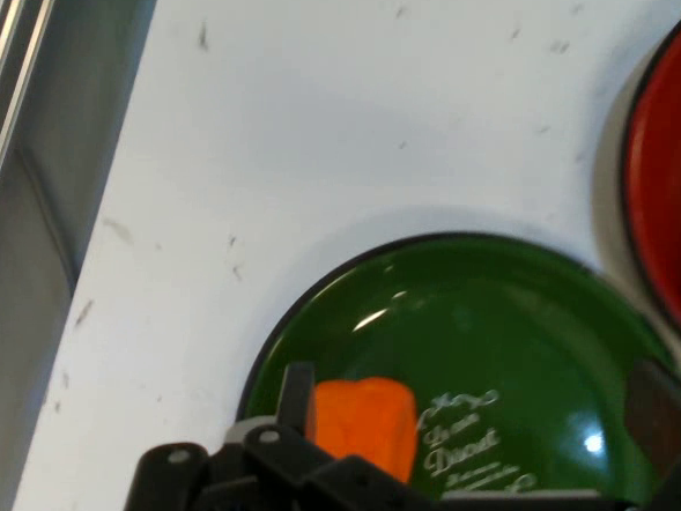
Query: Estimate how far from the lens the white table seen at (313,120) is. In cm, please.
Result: 42.4
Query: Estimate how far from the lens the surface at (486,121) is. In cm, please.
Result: 40.1
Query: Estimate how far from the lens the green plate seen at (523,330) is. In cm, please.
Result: 36.3
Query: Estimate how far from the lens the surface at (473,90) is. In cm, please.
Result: 40.7
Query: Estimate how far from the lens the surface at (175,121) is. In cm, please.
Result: 44.4
